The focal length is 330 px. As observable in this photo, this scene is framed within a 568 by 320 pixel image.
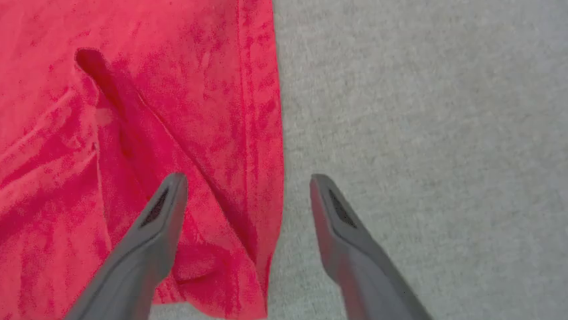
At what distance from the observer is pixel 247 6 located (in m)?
0.154

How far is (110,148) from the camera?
13.5 cm

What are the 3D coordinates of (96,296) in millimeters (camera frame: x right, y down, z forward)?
(-38, 28, 63)

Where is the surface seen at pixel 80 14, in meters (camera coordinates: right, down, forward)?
(-0.105, -0.075, 0.154)

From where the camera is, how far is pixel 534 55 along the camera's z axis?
0.153 metres

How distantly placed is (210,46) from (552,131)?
0.505 ft

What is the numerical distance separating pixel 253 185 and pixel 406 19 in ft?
0.346

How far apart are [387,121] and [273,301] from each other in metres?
0.092

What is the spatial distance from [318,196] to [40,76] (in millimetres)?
150

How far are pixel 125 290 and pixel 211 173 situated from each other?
79mm

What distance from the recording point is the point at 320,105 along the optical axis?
15.1 cm

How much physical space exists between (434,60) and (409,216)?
2.79 inches

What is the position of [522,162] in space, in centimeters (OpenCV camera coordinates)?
(10.0, 0.1, 14.7)

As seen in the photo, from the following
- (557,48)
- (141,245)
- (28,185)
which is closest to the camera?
(141,245)

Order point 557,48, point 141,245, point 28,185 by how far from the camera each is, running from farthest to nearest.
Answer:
1. point 557,48
2. point 28,185
3. point 141,245

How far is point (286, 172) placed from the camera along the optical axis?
14.8 centimetres

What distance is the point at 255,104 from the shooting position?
5.83 inches

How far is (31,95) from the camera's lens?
14.7 cm

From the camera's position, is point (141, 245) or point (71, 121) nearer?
point (141, 245)

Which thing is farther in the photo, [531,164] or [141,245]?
[531,164]

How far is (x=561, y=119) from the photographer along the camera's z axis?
0.488 feet

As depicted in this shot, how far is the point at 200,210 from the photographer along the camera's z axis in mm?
136
